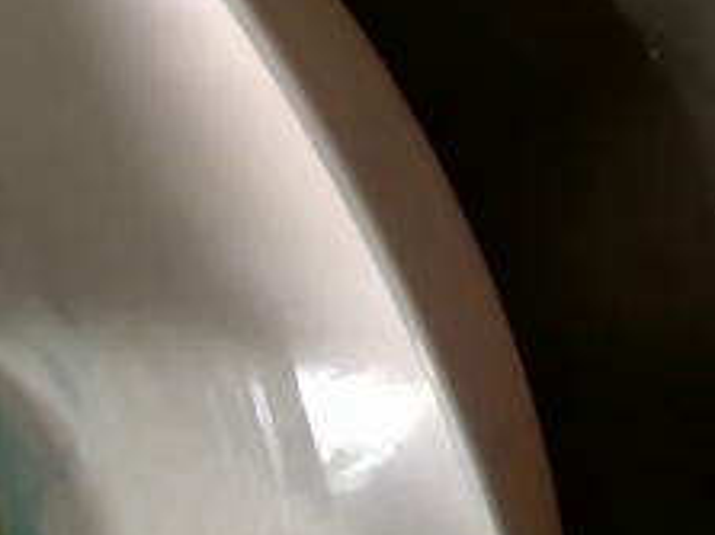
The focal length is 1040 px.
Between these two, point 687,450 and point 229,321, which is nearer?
point 687,450

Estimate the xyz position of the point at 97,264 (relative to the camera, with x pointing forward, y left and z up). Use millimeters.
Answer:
(124, 28, 0)

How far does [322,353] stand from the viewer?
4.17 inches

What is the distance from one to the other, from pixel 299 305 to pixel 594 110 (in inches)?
1.51

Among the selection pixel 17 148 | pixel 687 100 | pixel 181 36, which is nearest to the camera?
pixel 687 100

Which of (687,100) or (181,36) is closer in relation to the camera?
(687,100)

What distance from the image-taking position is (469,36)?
0.09m

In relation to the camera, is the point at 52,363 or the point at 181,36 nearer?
the point at 181,36

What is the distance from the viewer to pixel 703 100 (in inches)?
2.93

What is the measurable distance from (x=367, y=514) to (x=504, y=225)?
0.04 meters

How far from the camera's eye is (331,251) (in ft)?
0.33

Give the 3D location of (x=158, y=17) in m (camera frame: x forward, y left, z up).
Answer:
(0.105, 0.018, 0.024)

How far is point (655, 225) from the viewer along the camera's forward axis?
8.0 centimetres

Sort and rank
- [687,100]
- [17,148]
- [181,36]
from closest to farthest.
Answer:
[687,100]
[181,36]
[17,148]

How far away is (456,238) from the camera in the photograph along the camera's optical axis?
0.09 meters

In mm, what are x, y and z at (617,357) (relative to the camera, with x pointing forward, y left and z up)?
(86, -22, -8)

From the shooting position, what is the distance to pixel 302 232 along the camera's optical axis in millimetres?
102

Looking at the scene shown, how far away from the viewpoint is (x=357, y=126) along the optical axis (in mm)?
88

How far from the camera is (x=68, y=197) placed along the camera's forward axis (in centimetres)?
12.3

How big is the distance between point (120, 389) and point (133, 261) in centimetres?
1.8

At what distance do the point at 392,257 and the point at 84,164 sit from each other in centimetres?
4.6
